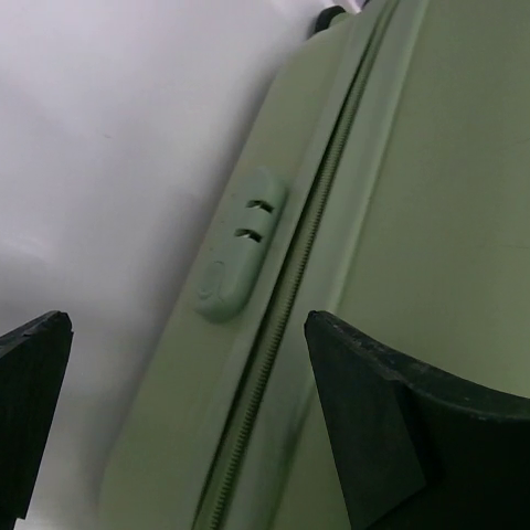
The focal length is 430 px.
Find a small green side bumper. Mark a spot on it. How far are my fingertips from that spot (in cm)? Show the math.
Where the fingertips would meet: at (191, 315), depth ≈ 14.9 cm
Small green side bumper: at (236, 248), depth ≈ 18.9 cm
Forward = object depth - fingertip depth = 18.9 - 14.9 = 4.0 cm
Right of the fingertips ≈ 1.8 cm
Down from the fingertips ≈ -2.5 cm
Total distance = √(forward² + right² + down²) = √(4.0² + 1.8² + (-2.5)²) = 5.0 cm
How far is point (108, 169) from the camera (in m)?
0.246
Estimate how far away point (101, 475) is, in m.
0.248
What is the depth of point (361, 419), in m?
0.099
